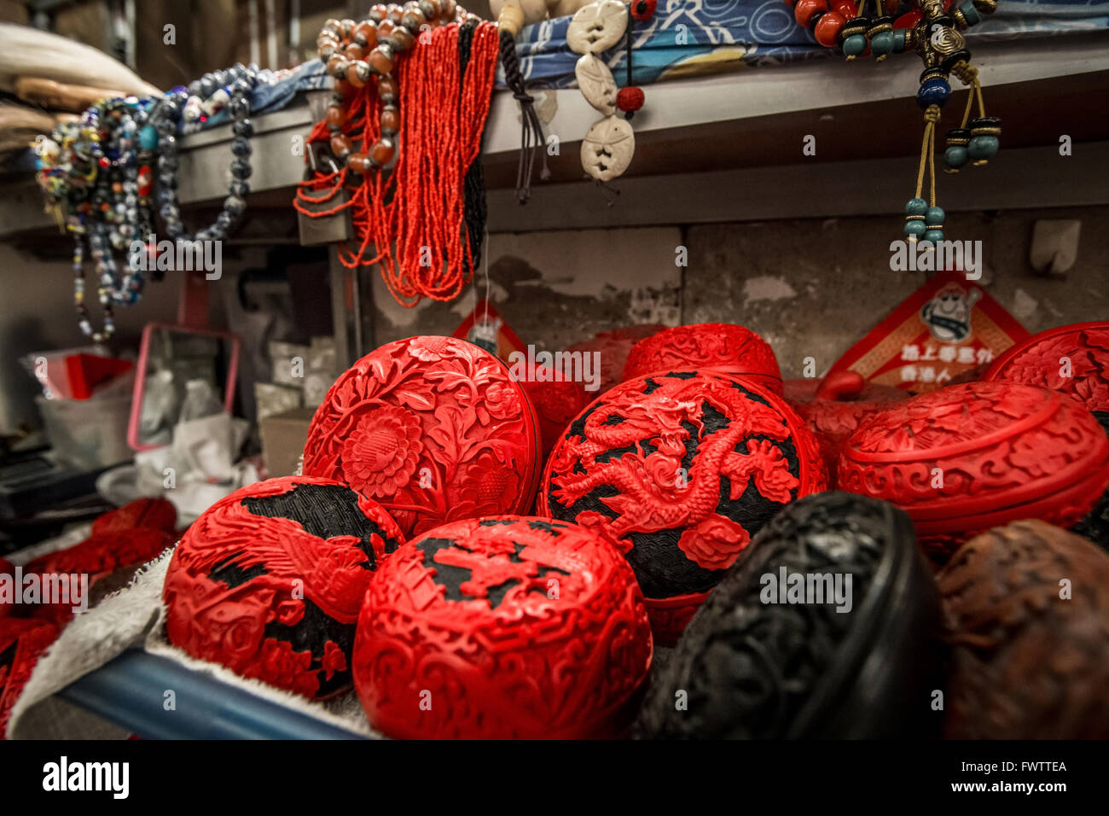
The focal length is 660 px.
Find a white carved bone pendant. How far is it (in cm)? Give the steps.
Location: (608, 148)
Opposite edges: (595, 177), (620, 118)
Span in the image = sqrt((620 - 595)^2 + (177 - 118)^2) = 64 px
True span: about 3.2 cm
Distance = focal length * true span / span in the image = 660 * 3.2 / 64 = 33.0 cm
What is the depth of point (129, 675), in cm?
23.4
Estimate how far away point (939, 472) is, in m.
0.224
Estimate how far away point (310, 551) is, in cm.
24.0
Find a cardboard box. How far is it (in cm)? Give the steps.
Location: (284, 440)
Opposite edges: (270, 477), (298, 408)
Span in the image = sqrt((298 - 270)^2 + (477 - 408)^2) = 74 px
True span: about 6.1 cm
Distance = focal length * true span / span in the image = 660 * 6.1 / 74 = 54.4 cm
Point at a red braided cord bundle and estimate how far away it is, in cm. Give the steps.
Location: (420, 171)
Opposite edges: (386, 284), (450, 25)
Span in the image = sqrt((450 - 386)^2 + (284 - 25)^2) = 267 px
True span: about 15.7 cm
Distance = focal length * true span / span in the image = 660 * 15.7 / 267 = 38.8 cm
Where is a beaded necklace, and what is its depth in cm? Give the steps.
Location: (125, 180)
Opposite edges: (74, 306), (234, 67)
Span in the image = sqrt((234 - 74)^2 + (306 - 67)^2) = 288 px
True span: about 21.6 cm
Distance = focal length * true span / span in the image = 660 * 21.6 / 288 = 49.5 cm
